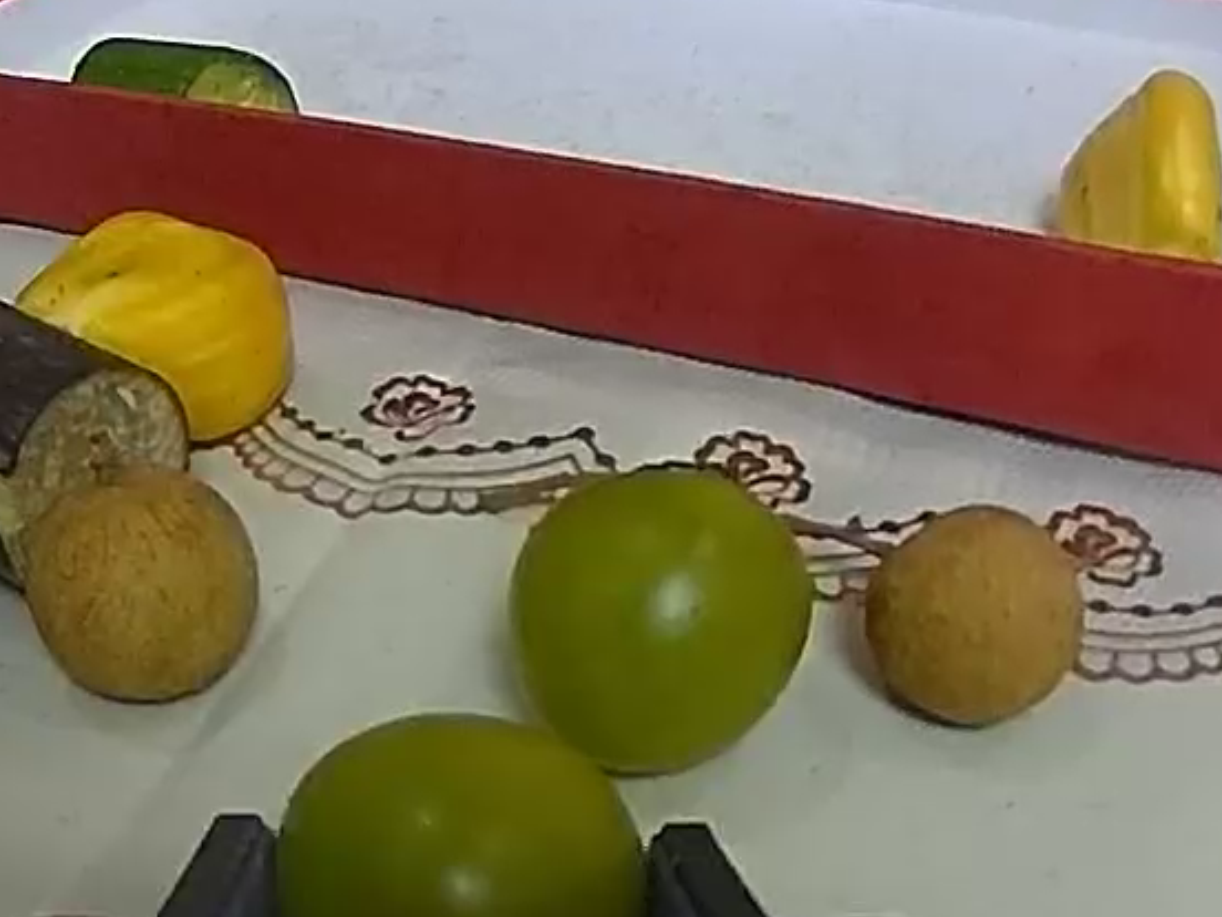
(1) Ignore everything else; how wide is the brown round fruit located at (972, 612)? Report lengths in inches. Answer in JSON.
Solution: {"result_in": 1}
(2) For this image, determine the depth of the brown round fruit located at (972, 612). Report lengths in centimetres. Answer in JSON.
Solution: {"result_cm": 18}
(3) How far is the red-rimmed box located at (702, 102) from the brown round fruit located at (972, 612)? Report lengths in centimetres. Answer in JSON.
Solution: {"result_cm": 19}
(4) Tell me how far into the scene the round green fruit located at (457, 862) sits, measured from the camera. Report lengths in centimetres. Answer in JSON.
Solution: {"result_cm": 13}
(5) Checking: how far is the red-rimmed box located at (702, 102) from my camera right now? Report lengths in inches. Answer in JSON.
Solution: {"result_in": 14}
